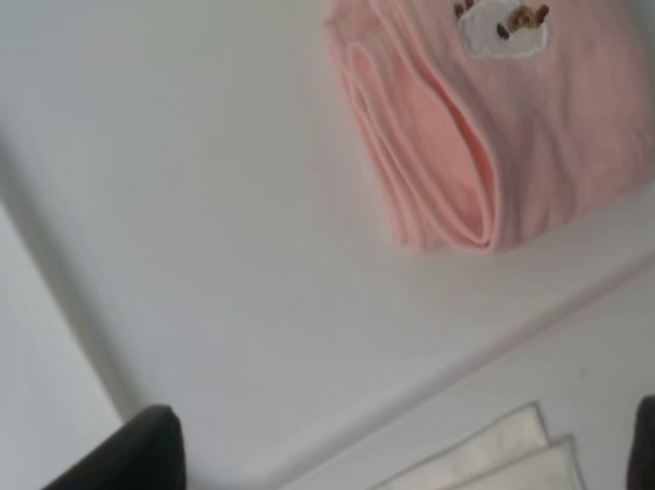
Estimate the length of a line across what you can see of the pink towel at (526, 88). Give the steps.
True size: about 14.2 cm
Edges: (356, 124), (646, 64)
Size in the image = sqrt((646 - 356)^2 + (124 - 64)^2) = 296 px
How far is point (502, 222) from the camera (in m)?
0.306
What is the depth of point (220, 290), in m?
0.299
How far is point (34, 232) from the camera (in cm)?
27.8
